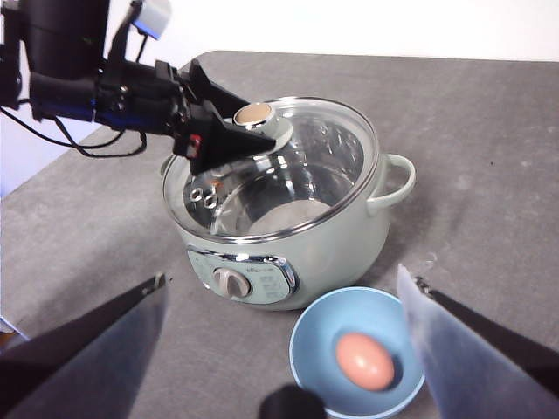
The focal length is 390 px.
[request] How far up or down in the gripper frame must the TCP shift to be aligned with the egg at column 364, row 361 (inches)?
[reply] Go 7.1 in down.
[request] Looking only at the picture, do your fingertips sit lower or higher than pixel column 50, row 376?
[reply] In the picture, the fingertips appear higher than pixel column 50, row 376.
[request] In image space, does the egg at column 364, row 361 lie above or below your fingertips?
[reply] The egg at column 364, row 361 appears below the fingertips in the picture.
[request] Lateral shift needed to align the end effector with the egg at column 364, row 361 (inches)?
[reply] 2.7 in right, roughly.
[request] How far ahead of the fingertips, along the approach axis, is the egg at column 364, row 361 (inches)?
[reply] About 6.4 in, forward only.
